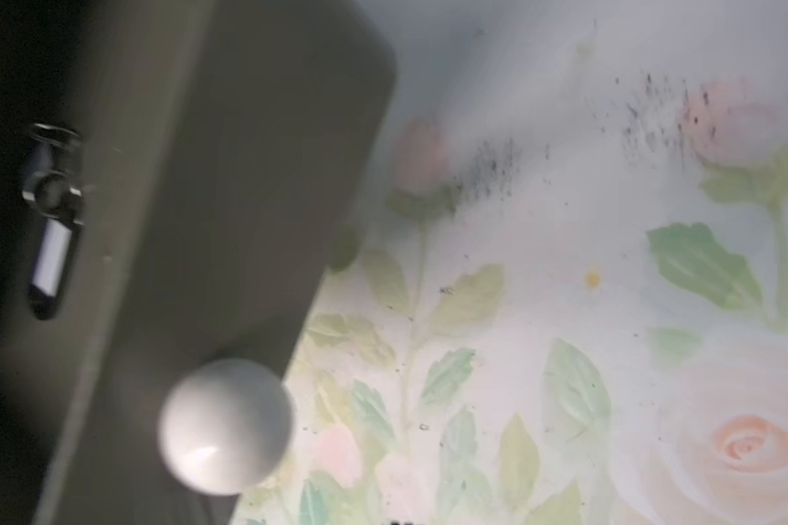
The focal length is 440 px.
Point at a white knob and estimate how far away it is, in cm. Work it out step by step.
Pixel: (225, 425)
Opposite edges: (157, 427), (292, 427)
Size in pixels = 292 - 157 = 135 px
Real size ≈ 2.9 cm
Depth = focal length * real size / size in pixels = 440 * 2.9 / 135 = 9.5 cm
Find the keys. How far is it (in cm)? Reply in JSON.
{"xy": [53, 227], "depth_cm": 16.9}
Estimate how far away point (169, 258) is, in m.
0.085
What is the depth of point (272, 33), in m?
0.084
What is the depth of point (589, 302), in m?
0.229
